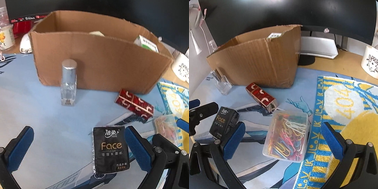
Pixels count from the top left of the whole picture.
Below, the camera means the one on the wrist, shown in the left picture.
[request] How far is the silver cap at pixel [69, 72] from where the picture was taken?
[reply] Looks like 4.8 in.
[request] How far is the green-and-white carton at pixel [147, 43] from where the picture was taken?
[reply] Looks like 6.9 in.
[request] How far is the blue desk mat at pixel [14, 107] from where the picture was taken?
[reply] Looks like 5.7 in.
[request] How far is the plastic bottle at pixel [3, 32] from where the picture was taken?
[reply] Looks like 7.0 in.
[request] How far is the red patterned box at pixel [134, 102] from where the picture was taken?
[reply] Looks like 6.9 in.
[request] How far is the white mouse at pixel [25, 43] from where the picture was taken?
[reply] Looks like 8.9 in.
